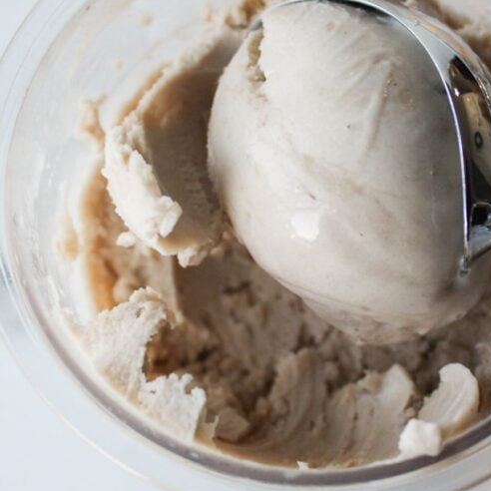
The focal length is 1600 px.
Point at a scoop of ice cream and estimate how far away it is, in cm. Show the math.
Location: (343, 170)
Endpoints: (275, 8), (411, 335)
Size in pixels = √((411 - 275)² + (335 - 8)²) = 354 px
True size ≈ 6.2 cm
Distance from the camera = focal length × true size / size in pixels = 1600 × 6.2 / 354 = 28.0 cm
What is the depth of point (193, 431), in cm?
28.8
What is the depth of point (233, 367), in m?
0.311
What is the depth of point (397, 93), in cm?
27.7
